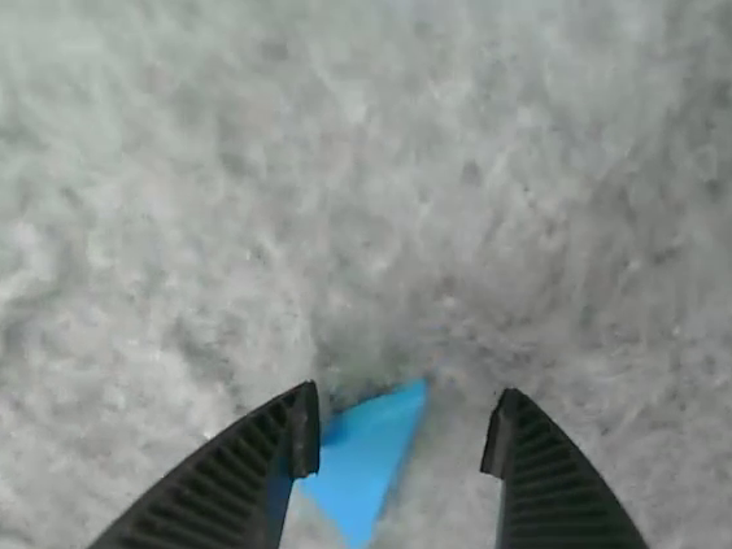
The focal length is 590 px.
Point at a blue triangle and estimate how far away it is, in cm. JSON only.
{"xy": [366, 441], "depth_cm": 13.0}
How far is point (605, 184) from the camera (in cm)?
11.0
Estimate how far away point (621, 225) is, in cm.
11.3
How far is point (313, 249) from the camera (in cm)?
11.4
